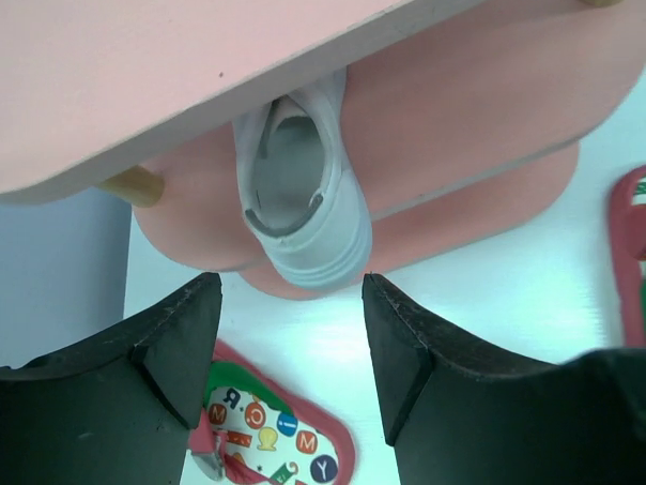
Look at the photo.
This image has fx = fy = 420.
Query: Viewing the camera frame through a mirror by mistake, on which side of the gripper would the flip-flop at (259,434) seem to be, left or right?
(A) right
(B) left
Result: A
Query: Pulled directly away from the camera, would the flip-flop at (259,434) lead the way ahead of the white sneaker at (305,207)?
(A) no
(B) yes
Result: B
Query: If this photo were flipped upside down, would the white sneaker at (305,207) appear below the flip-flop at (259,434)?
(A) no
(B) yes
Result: B
